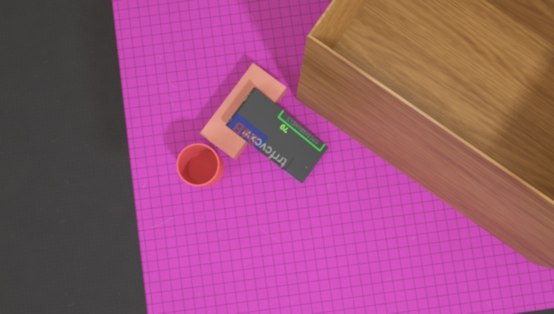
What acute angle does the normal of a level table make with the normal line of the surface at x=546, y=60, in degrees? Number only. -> 0
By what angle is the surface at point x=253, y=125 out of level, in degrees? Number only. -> 21
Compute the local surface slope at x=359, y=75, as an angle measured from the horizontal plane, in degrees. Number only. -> 89
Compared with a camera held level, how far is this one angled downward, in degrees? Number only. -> 85
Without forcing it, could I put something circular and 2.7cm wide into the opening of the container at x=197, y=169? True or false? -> true
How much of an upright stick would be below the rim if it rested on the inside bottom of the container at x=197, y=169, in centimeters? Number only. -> 5.3
